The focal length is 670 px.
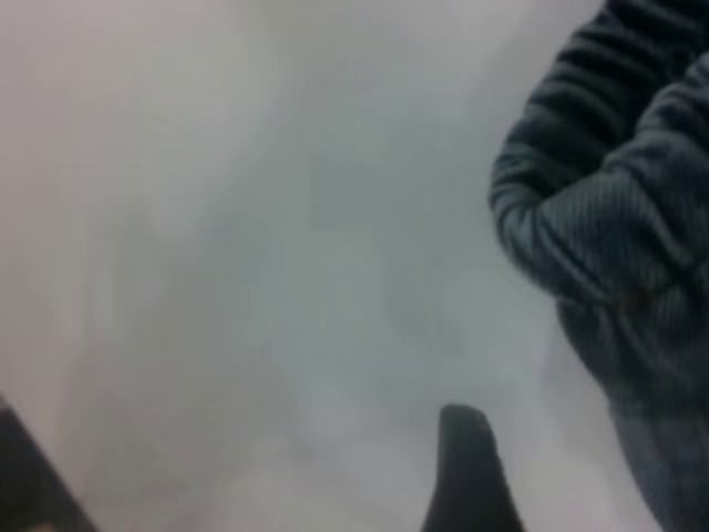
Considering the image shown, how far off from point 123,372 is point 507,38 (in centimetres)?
19.6

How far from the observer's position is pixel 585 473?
161 millimetres

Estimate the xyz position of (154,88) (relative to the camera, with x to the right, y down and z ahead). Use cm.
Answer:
(-6.7, -6.4, 23.6)

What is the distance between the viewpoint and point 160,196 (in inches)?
9.54

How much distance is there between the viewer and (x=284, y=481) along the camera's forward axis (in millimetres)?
225

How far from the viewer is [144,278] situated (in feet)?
0.837

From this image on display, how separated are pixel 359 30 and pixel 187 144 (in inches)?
3.06

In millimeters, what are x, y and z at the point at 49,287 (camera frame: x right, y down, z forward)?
(-130, 6, 295)

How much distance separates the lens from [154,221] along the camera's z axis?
0.246 m

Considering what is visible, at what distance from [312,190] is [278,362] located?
2.30 inches

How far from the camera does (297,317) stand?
0.210m

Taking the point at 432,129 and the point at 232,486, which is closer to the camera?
the point at 432,129

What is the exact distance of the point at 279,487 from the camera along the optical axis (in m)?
0.227

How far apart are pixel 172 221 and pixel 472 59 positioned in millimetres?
125

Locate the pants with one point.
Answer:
(620,244)

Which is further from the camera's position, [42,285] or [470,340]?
[42,285]

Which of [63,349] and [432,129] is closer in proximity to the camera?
[432,129]

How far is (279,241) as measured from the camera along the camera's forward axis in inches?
8.24
